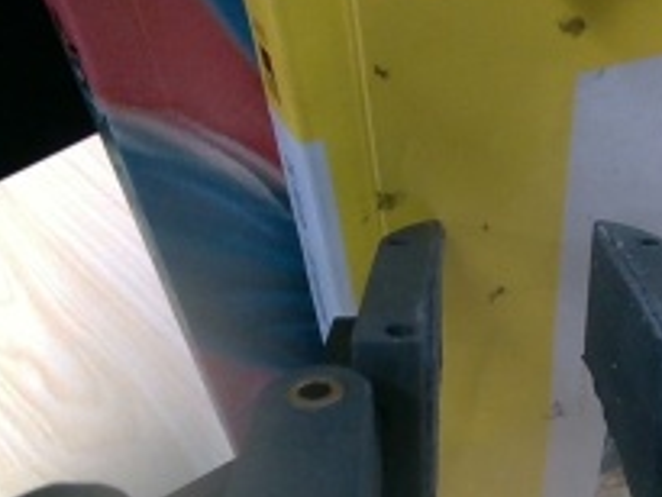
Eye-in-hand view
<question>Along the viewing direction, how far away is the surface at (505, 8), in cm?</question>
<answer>7.7 cm</answer>
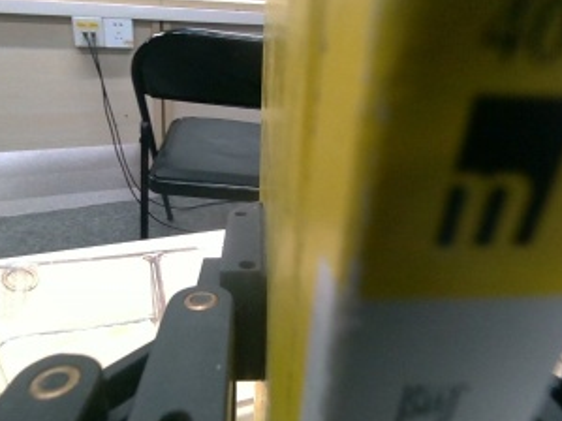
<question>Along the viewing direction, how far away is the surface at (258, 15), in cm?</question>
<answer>135.1 cm</answer>
